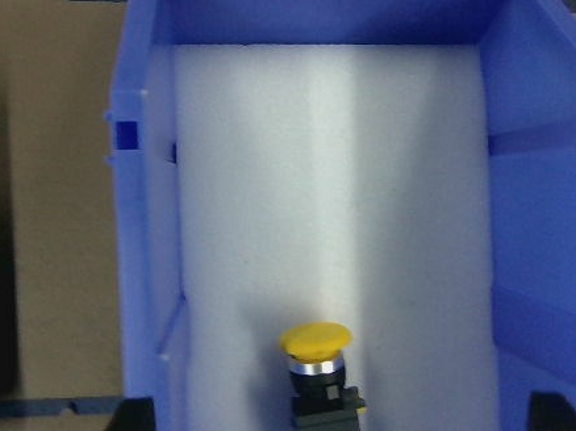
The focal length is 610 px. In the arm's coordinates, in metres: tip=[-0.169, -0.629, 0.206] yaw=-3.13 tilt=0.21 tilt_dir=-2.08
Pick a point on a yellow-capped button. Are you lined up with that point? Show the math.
Yellow-capped button: at (320, 400)
Where the gripper would land: (284, 318)
Gap right in the picture ≈ 0.015 m
Gap up in the picture ≈ -0.037 m
Picture right, in the arm's axes = (cos(yaw), sin(yaw)) = (cos(-3.13), sin(-3.13)) = (-1.000, -0.012)
Picture up, in the arm's axes = (-sin(yaw), cos(yaw)) = (0.012, -1.000)
Move = gap right * picture right + gap up * picture up = 0.015 * (-1.000, -0.012) + (-0.037) * (0.012, -1.000) = (-0.015, 0.037) m
Target = tip + move = (-0.169, -0.629) + (-0.015, 0.037) = (-0.184, -0.592) m
Distance to move = sqrt((-0.015)^2 + 0.037^2) = 0.040 m
Lined up (within 0.02 m)? 0.040 >= 0.02, so no
